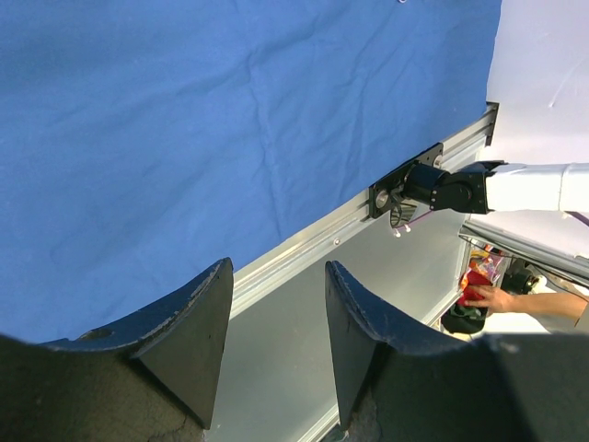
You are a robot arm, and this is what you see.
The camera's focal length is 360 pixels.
foreground pick, the point at (241,218) vs the point at (329,201) - the point at (241,218)
the point at (405,180) distance from lens - 602mm
less depth (the point at (85,242) vs the point at (348,180)) - the point at (85,242)
the point at (511,87) range from camera - 706mm
d(the point at (497,65), the point at (241,218)) - 625mm
